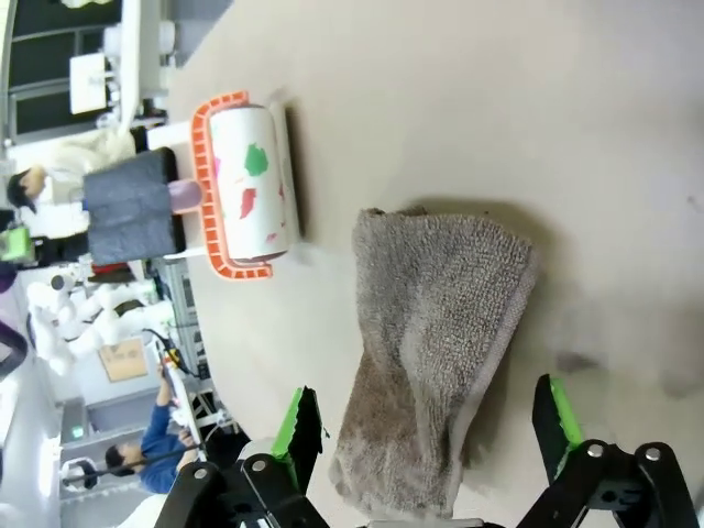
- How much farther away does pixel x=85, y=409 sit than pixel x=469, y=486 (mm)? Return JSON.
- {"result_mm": 4382}
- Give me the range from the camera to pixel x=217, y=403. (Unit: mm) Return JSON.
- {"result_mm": 2143}
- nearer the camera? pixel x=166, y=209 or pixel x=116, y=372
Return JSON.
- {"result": "pixel x=166, y=209"}
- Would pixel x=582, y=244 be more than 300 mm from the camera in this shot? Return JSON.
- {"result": false}
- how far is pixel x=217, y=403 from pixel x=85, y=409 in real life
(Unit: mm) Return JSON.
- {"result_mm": 3992}
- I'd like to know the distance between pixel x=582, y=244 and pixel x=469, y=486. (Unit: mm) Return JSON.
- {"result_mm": 154}
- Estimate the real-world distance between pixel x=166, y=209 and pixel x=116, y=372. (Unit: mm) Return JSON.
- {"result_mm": 2897}
